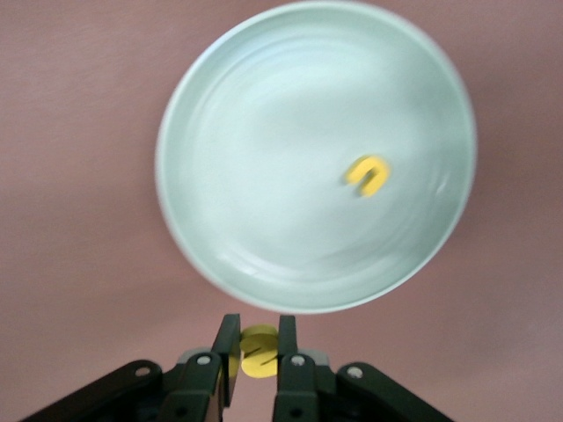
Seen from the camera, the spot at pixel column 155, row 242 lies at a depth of 25.1 centimeters.
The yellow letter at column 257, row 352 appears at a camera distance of 15.4 centimeters.
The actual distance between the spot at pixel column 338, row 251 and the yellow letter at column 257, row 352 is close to 11.9 centimeters.
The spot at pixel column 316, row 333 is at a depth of 29.0 centimeters.
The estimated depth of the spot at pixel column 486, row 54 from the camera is 21.6 centimeters.
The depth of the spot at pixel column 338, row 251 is 25.4 centimeters.
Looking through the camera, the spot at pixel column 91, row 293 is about 26.4 centimeters away.
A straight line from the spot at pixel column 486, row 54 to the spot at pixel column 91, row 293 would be 32.9 centimeters long.
